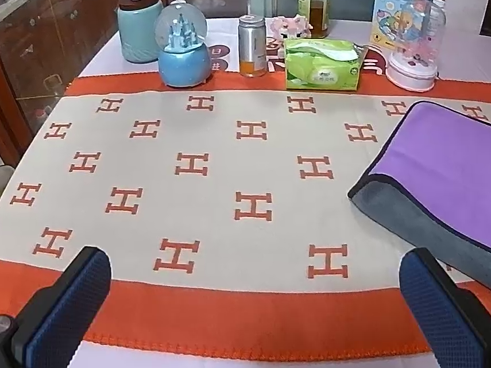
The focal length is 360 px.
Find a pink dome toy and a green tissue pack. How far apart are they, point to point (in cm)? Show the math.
Pink dome toy: pixel (414, 44), depth ≈ 60.2 cm
Green tissue pack: pixel (323, 64), depth ≈ 60.7 cm
Difference across the image ≈ 19.1 cm
Depth difference = 60.7 - 60.2 = 0.5 cm
Straight-line distance = √(difference across the image² + depth difference²) = √(19.1² + 0.5²) = 19.1 cm
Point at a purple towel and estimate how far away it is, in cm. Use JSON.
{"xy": [466, 170], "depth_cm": 47.7}
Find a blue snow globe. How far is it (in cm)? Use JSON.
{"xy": [185, 50], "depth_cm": 62.0}
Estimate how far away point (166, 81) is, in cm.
65.4
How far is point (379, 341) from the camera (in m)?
0.32
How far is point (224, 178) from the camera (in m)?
0.49
